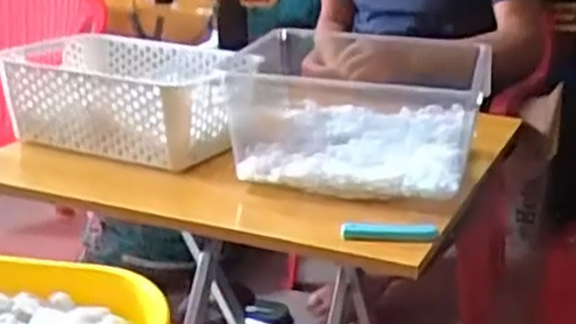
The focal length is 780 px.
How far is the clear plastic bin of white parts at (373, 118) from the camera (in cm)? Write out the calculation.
Endpoints: (221, 69), (489, 93)
Actual size ≈ 34.6 cm
Size in the image = sqrt((489 - 221)^2 + (93 - 69)^2) = 269 px
Distance from the camera = focal length * actual size / size in the image = 780 * 34.6 / 269 = 100.3 cm
